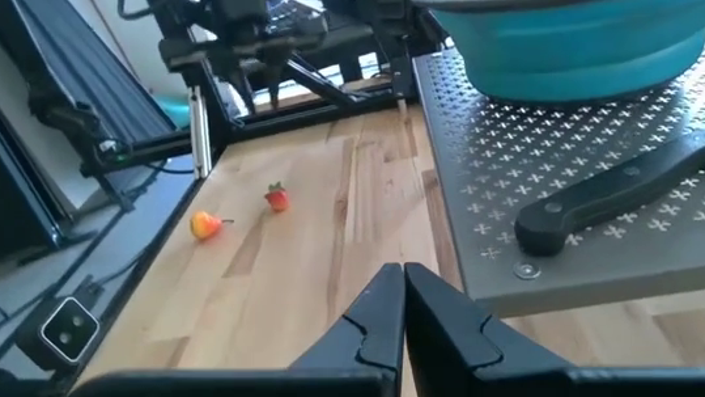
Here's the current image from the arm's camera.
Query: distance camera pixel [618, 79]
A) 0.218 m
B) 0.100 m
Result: A)
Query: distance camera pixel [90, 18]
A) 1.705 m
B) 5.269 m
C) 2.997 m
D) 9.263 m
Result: C)
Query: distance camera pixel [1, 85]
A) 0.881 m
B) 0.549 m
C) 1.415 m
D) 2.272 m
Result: D)
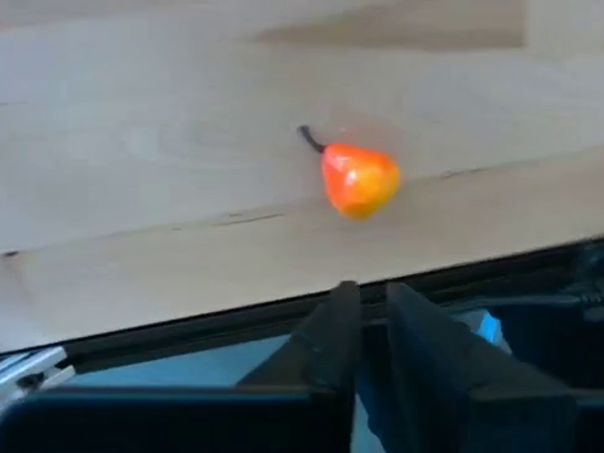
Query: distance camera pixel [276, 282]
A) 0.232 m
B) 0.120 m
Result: A)
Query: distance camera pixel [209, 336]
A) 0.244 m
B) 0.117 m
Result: A)
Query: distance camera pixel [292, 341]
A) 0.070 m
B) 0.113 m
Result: A)
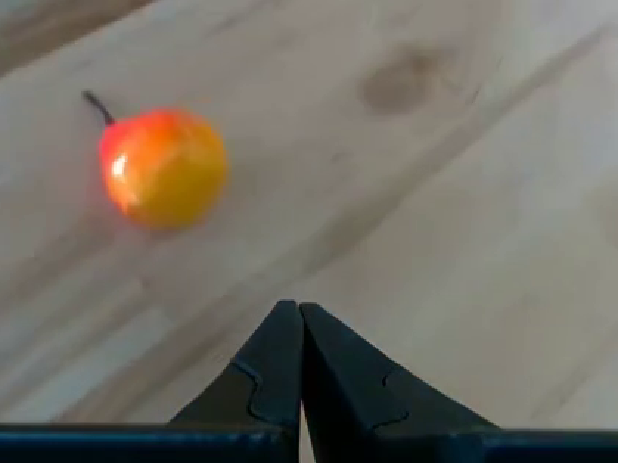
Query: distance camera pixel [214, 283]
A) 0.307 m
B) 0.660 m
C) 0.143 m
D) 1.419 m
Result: C)
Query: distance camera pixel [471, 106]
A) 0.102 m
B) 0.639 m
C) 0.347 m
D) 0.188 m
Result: D)
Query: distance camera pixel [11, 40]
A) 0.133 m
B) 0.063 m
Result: A)
